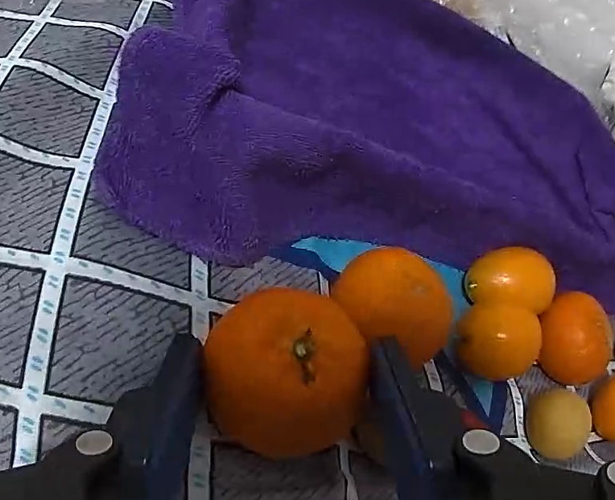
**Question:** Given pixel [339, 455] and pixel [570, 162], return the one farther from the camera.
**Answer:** Pixel [570, 162]

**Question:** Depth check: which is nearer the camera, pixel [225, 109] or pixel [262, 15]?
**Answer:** Pixel [225, 109]

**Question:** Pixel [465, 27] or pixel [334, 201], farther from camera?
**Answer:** Pixel [465, 27]

